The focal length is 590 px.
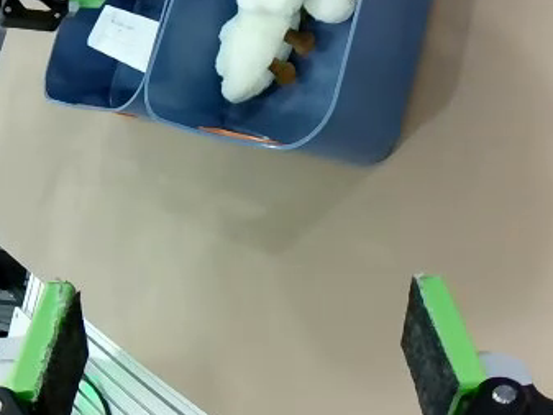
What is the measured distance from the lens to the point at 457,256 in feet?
1.263

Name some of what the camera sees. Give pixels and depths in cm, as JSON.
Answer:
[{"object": "table", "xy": [545, 155], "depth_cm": 35.3}]

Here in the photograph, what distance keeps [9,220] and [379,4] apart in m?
0.662

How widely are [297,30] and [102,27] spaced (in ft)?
0.676

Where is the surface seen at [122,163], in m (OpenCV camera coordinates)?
(-0.171, -0.048, 0.645)

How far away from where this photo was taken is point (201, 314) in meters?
0.527

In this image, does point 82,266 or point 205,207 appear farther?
point 82,266

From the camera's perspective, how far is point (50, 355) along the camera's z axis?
106 mm

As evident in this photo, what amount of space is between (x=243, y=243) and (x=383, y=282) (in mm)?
140

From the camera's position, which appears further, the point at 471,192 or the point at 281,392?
the point at 281,392

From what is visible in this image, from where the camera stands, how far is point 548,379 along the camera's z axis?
0.330 m

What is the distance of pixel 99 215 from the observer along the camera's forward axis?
0.657 m

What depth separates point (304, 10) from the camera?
1.596 ft

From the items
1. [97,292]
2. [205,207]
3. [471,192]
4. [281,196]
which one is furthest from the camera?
[97,292]

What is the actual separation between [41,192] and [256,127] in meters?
0.389

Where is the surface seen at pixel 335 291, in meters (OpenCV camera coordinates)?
(0.045, 0.063, 0.443)

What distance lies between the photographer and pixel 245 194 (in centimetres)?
51.7

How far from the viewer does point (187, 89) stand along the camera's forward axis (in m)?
0.502
